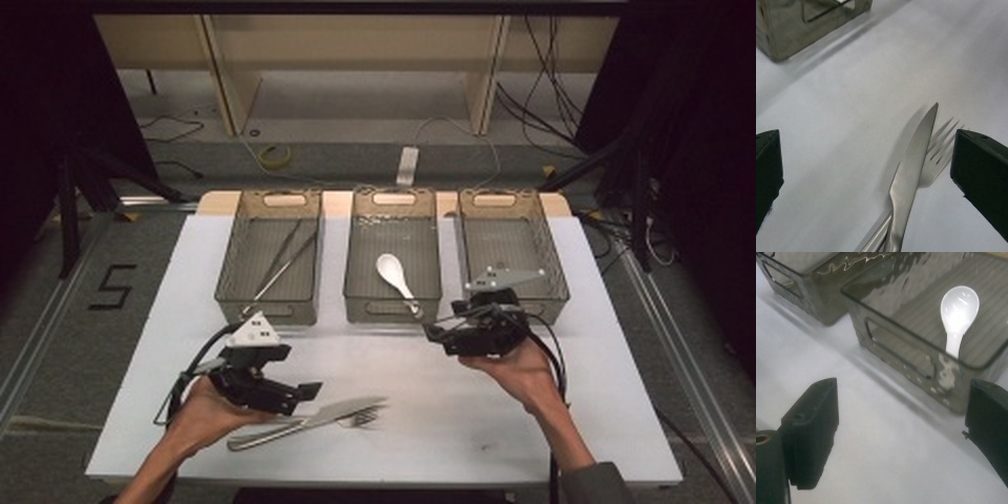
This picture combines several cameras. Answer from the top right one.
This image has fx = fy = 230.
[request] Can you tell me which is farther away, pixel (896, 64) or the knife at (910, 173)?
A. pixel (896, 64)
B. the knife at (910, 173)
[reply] A
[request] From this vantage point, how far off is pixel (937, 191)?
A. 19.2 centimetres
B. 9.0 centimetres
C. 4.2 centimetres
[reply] A
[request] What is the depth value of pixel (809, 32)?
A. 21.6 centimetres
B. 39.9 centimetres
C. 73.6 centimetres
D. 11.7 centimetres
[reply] A
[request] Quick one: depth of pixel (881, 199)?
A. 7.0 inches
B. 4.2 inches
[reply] A
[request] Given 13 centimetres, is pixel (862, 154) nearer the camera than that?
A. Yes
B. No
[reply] B
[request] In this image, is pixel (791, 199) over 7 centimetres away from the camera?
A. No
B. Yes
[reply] B
